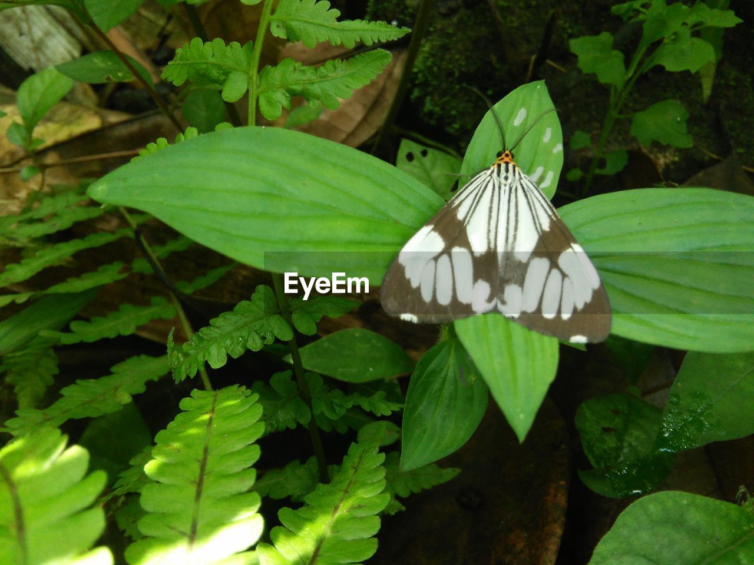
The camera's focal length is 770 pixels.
Q: Work out how far the fern leaflet at pixel <94, 394> is from the camera's viewpoint.
A: 4.1 inches
Q: Tell me the distance between the camera and the broad green leaf at pixel <279, 199>.
A: 3.4 inches
Q: Length of the straight line joining the plant stem at pixel <301, 379> and the broad green leaf at pixel <279, 199>?
A: 1.1 inches
Q: How far is the plant stem at pixel <301, 379> from where the picture was taken?
A: 4.0 inches
Q: does the camera sit more than 2 inches from point <210, 189>
Reply YES or NO.
A: YES
